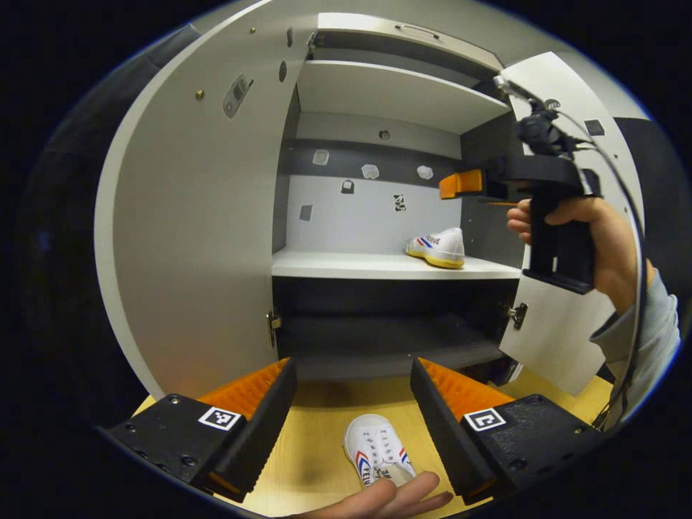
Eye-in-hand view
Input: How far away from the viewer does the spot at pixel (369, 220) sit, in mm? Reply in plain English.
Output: The spot at pixel (369, 220) is at a depth of 577 millimeters.
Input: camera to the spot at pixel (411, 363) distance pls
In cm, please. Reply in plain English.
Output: From the lens, the spot at pixel (411, 363) is about 35.1 centimeters away.
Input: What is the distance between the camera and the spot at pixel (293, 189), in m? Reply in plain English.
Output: The depth of the spot at pixel (293, 189) is 0.542 meters.
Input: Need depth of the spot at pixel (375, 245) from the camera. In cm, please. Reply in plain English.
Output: The spot at pixel (375, 245) appears at a camera distance of 59.2 centimeters.
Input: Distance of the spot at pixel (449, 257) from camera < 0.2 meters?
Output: No.
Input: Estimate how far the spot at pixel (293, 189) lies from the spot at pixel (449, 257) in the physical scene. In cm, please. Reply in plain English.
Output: The straight-line distance between the spot at pixel (449, 257) and the spot at pixel (293, 189) is 40.9 centimeters.
